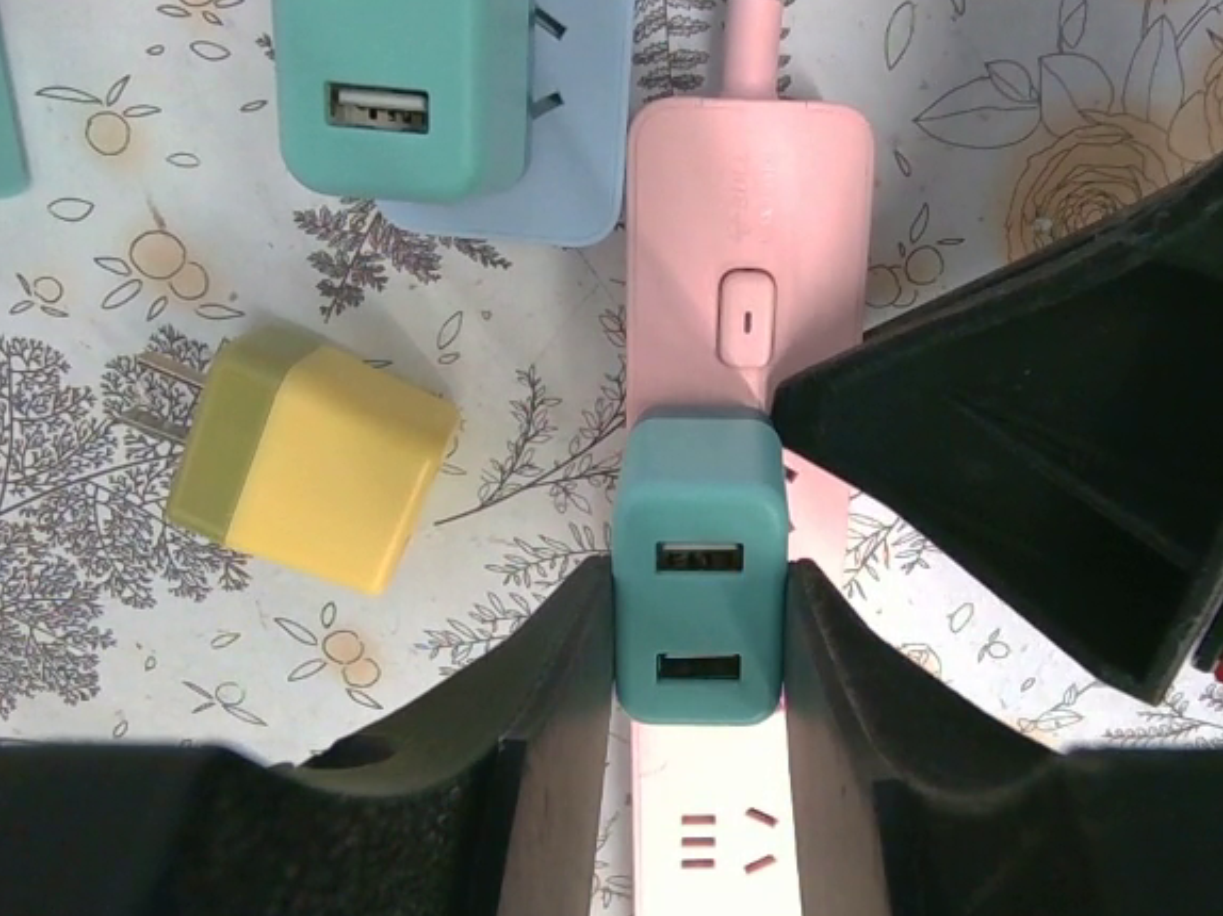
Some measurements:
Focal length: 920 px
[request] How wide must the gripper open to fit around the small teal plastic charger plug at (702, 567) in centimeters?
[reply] 2.5 cm.
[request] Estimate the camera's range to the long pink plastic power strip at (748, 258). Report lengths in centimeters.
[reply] 16.5 cm.
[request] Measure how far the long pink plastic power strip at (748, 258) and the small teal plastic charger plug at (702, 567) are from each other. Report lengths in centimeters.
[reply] 6.2 cm.
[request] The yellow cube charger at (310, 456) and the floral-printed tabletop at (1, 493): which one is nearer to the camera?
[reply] The yellow cube charger.
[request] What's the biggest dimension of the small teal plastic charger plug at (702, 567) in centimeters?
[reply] 4.8 cm.
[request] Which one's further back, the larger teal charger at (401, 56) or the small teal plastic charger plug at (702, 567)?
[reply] The small teal plastic charger plug.
